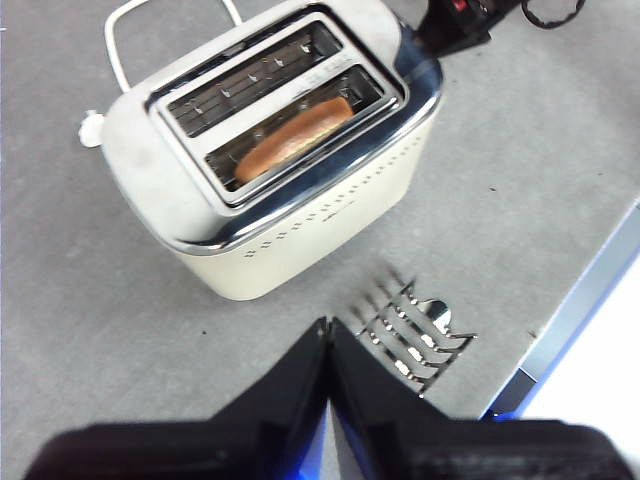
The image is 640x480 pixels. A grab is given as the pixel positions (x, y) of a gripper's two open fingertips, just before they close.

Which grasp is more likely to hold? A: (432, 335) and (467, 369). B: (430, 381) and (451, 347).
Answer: A

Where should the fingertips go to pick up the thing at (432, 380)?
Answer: [[429, 350], [455, 372]]

